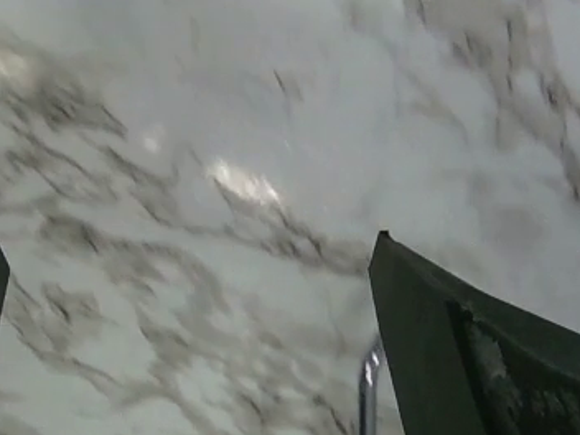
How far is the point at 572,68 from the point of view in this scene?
257mm

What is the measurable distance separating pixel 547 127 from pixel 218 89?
13.1cm

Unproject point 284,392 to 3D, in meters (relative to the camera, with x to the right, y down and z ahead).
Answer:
(-0.003, 0.081, 0.309)

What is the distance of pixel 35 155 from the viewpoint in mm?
254

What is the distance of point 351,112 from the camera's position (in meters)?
0.257

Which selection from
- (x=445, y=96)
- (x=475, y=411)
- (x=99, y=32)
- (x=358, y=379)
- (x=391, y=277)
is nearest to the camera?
(x=475, y=411)

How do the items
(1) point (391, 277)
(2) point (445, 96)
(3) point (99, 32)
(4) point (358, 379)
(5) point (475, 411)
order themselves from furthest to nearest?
(4) point (358, 379) → (2) point (445, 96) → (3) point (99, 32) → (1) point (391, 277) → (5) point (475, 411)

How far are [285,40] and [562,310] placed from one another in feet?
0.559

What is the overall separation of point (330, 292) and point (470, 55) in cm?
11.4

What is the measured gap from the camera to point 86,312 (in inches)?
11.21

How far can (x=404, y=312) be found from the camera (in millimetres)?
129

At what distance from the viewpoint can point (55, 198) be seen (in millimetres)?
262

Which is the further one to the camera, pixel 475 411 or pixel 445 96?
pixel 445 96

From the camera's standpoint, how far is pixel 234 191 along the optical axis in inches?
10.51

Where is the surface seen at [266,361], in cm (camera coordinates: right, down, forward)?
(-1.2, 6.5, 30.1)

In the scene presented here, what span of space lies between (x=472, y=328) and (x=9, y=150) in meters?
0.214

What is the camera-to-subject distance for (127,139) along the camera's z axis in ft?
0.834

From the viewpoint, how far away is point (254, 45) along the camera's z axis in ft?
0.799

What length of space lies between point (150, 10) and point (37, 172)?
0.082 meters

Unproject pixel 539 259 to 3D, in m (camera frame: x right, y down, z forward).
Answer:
(0.105, 0.017, 0.290)

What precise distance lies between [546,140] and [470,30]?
5.6 centimetres

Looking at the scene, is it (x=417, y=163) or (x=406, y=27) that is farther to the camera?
(x=417, y=163)

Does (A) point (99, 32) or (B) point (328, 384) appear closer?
(A) point (99, 32)
